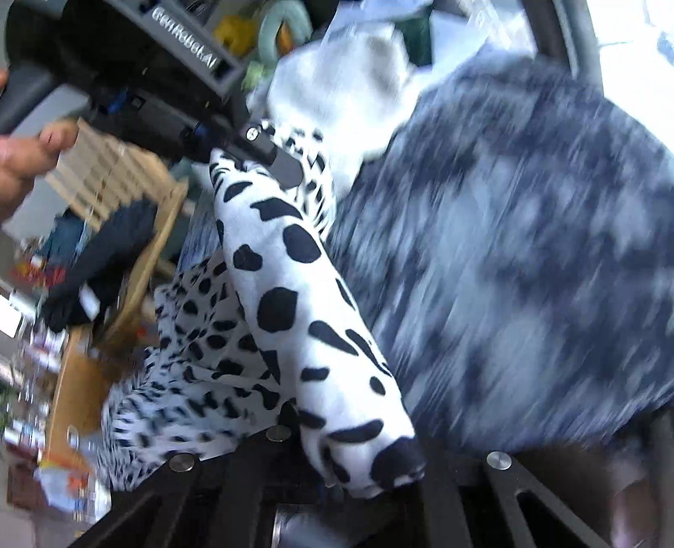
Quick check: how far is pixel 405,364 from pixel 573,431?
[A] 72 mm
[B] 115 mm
B
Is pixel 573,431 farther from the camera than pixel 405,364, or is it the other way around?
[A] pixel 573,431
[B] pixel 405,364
B
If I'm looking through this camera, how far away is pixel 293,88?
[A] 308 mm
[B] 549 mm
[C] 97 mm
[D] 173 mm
A
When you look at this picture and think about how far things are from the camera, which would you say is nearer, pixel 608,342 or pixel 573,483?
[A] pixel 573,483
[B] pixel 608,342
A
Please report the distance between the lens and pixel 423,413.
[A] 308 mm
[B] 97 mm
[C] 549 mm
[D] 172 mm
D
